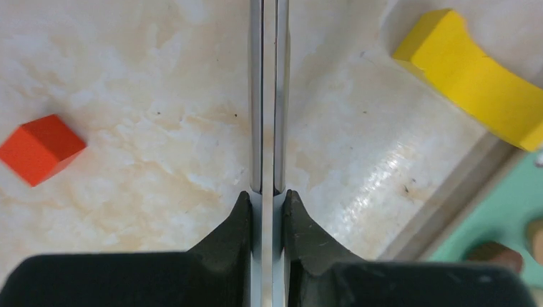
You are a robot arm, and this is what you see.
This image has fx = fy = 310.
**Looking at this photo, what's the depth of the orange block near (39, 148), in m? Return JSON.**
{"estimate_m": 0.152}

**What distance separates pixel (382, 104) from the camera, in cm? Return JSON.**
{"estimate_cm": 16.2}

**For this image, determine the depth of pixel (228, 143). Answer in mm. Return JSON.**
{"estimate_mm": 173}

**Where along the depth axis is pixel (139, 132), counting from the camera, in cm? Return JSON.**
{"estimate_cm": 17.3}

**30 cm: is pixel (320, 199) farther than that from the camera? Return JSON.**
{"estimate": false}

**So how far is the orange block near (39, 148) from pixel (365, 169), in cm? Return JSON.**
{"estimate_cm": 17.0}

